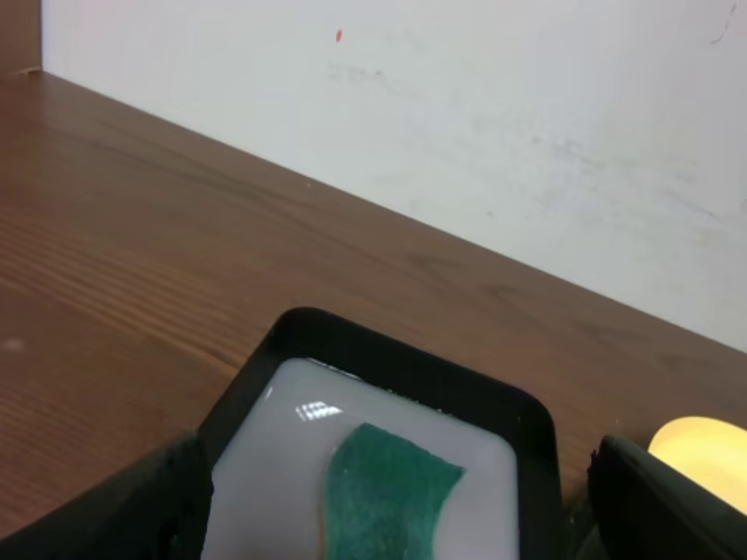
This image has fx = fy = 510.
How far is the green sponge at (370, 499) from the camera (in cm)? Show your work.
Real span ≈ 5.7 cm
Opposite edges: (325, 483), (435, 523)
Apparent span = sqrt((435 - 325)^2 + (523 - 483)^2) = 117 px
Depth = focal length * real span / apparent span = 510 * 5.7 / 117 = 24.8 cm
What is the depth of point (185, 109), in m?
0.600
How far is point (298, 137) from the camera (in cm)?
58.9
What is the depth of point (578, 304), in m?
0.574
